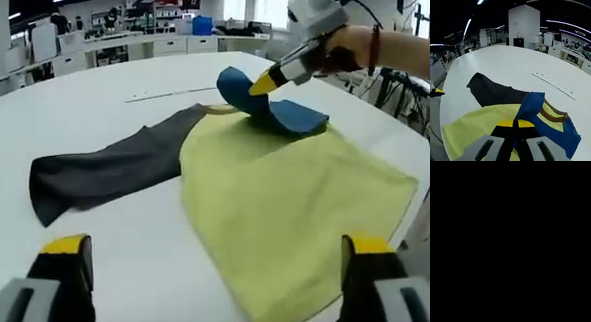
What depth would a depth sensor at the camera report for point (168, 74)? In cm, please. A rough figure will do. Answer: It's roughly 72 centimetres from the lens.
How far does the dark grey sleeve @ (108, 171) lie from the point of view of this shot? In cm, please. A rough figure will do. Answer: About 28 centimetres from the camera.
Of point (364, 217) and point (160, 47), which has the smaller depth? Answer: The closer one is point (364, 217).
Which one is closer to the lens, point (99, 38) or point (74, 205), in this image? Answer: point (74, 205)
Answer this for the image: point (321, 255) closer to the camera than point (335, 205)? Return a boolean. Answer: true
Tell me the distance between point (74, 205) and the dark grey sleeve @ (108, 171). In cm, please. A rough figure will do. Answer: Looks like 7 centimetres.
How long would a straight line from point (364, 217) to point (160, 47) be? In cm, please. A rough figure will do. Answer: Roughly 244 centimetres.
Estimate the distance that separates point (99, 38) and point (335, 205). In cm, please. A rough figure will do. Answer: My estimate is 534 centimetres.
